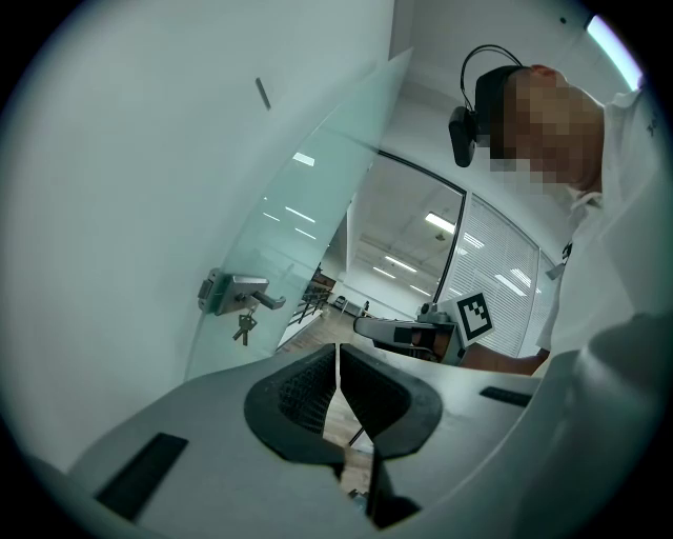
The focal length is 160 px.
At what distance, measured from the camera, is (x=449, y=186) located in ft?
3.588

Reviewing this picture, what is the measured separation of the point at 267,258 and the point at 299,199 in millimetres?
154

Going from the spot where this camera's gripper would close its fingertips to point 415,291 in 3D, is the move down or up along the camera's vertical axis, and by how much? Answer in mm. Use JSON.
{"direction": "down", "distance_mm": 639}

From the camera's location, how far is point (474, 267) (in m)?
1.013

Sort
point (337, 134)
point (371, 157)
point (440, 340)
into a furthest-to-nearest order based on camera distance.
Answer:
point (371, 157)
point (337, 134)
point (440, 340)

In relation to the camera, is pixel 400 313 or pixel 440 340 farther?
pixel 400 313

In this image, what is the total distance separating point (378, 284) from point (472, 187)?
13.159 feet

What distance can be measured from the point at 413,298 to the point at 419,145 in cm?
447.9

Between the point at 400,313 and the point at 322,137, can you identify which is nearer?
the point at 322,137

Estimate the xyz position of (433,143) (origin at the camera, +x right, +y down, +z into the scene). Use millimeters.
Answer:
(903, -1165, 1103)

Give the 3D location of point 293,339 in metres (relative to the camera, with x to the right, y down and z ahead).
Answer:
(-0.690, 1.150, 2.434)

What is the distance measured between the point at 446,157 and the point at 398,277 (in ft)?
13.366

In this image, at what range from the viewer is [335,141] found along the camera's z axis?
1.165 feet

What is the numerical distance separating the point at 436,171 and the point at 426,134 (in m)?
0.458

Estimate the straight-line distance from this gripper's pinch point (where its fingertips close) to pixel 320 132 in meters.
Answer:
0.364

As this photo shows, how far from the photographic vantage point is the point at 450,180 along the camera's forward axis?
3.507 feet

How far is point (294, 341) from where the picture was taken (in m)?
2.392

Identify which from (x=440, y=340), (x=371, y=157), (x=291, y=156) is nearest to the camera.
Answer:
(x=440, y=340)

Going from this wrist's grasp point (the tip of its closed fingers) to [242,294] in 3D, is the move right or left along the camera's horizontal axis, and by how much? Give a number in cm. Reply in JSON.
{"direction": "left", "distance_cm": 17.9}

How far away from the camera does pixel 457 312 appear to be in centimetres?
17.5

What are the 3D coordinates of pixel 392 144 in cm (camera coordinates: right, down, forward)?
(49.2, -108.4, 112.9)

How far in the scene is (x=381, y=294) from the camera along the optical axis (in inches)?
189.88

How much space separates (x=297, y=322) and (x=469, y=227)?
9.529ft

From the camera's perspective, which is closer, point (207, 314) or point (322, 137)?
point (207, 314)

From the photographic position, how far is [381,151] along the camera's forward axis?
1146 millimetres

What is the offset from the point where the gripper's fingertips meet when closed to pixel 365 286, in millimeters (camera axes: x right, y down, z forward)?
(915, 497, 4812)

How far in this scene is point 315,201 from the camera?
1.506 feet
